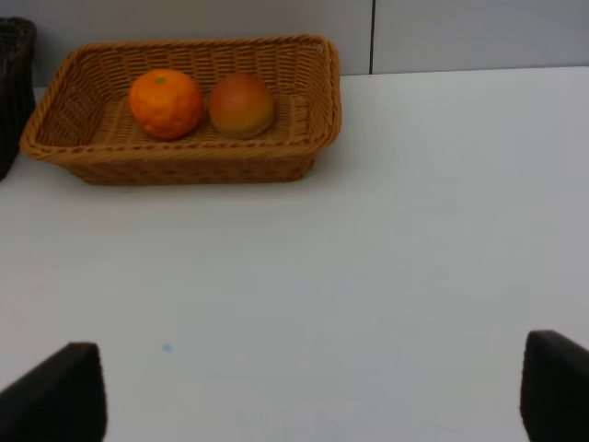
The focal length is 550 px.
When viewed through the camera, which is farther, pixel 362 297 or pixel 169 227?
pixel 169 227

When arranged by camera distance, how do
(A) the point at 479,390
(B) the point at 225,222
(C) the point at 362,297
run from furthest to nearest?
(B) the point at 225,222 > (C) the point at 362,297 > (A) the point at 479,390

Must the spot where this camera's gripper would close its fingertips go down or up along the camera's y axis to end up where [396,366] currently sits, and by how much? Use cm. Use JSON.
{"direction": "down", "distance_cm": 7.4}

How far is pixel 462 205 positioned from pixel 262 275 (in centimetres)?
20.0

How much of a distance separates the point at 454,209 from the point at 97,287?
0.331m

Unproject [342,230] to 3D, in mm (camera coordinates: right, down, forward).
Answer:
(46, 5, 513)

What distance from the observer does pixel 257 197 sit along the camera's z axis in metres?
0.550

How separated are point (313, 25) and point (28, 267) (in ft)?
1.300

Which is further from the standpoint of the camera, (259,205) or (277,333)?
(259,205)

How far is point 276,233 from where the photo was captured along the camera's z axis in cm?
51.6

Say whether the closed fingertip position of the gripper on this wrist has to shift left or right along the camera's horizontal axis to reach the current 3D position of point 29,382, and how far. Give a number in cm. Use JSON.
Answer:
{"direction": "left", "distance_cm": 5.1}

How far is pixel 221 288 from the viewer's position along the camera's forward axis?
0.476 meters

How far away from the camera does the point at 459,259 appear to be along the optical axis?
48.0 cm

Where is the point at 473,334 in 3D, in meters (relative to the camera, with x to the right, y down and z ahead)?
(0.139, 0.084, 0.430)

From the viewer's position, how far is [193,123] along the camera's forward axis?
1.942 feet

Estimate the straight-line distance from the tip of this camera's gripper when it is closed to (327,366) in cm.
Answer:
31.0

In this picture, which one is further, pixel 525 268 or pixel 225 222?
pixel 225 222

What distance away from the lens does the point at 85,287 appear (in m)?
0.486

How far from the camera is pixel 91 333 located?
454 millimetres

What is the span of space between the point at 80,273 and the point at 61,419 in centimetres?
42.4

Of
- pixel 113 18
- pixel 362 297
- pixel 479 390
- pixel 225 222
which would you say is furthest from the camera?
pixel 113 18

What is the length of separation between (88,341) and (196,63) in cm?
33.8

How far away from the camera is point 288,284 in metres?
0.474

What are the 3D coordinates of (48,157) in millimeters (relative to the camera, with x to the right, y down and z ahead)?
(-219, -61, 502)

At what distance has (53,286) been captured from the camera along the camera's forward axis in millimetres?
490

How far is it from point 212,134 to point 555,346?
0.528 meters

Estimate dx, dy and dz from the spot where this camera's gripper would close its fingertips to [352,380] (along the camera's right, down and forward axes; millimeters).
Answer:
(40, 84, 290)
